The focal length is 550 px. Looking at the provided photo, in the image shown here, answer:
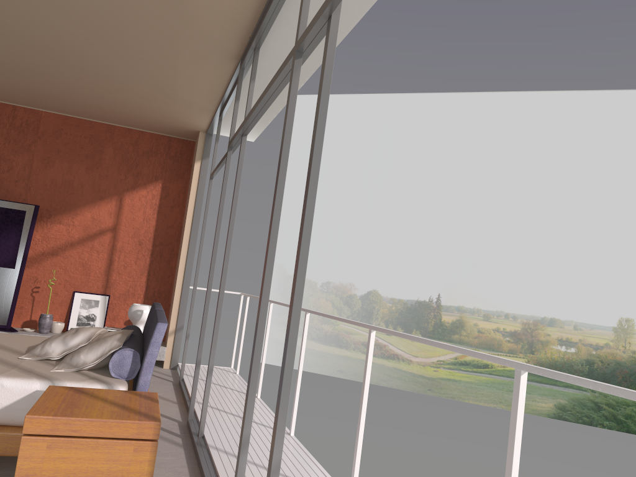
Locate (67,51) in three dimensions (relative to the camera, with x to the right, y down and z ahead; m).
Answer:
(-2.36, -1.75, 5.18)

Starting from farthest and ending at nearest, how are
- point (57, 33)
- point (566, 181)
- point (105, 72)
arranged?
point (566, 181) → point (105, 72) → point (57, 33)

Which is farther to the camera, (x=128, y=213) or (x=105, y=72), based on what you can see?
(x=128, y=213)

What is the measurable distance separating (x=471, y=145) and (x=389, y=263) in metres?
6.02

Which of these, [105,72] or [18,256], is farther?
[18,256]

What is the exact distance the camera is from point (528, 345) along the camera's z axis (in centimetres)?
2113

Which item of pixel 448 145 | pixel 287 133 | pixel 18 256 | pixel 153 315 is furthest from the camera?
pixel 448 145

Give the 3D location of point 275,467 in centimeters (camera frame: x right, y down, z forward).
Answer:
(-16, 88, 210)

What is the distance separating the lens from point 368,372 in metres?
3.19

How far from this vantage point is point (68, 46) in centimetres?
504

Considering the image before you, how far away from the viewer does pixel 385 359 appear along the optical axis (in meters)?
23.1

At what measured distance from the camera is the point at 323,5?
228cm

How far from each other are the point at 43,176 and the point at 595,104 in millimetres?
20644

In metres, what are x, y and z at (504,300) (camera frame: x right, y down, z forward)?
(7.34, 2.45, 21.66)

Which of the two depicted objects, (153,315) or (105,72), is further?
(105,72)

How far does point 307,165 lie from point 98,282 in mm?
18811

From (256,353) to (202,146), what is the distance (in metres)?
5.32

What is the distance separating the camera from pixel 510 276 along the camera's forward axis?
71.2 feet

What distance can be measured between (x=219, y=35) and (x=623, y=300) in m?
20.2

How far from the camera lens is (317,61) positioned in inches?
183

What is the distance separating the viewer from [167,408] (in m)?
5.04

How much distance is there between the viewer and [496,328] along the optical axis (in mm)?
21632

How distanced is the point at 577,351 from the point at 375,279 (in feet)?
27.0
